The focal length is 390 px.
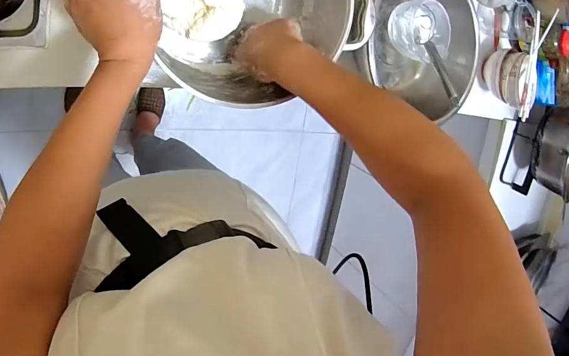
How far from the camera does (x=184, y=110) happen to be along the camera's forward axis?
4.200 ft

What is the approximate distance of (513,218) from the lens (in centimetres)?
105.5

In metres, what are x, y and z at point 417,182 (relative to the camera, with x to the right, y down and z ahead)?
(0.111, 0.004, 0.307)

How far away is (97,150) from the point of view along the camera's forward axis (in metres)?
0.291

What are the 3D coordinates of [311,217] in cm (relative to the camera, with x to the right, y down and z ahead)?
(12.1, 17.5, 171.2)

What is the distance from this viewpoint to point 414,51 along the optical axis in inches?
24.11

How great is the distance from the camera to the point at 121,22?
288mm

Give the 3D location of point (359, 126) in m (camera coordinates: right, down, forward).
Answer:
(0.068, -0.045, 0.342)

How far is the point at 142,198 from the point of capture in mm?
374

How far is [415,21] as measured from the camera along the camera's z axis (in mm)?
587

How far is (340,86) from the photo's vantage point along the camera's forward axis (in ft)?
1.154

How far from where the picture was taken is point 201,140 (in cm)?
135.4

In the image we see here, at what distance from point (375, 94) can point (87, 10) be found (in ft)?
0.888
